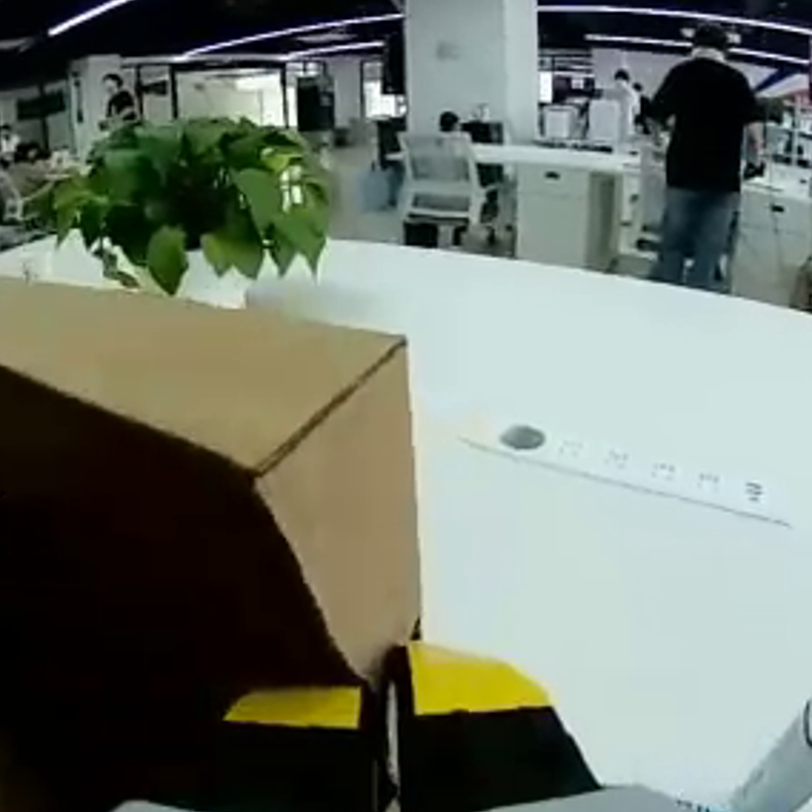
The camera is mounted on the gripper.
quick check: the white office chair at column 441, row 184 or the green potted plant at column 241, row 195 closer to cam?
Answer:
The green potted plant
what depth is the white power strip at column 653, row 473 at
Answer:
46.8 cm
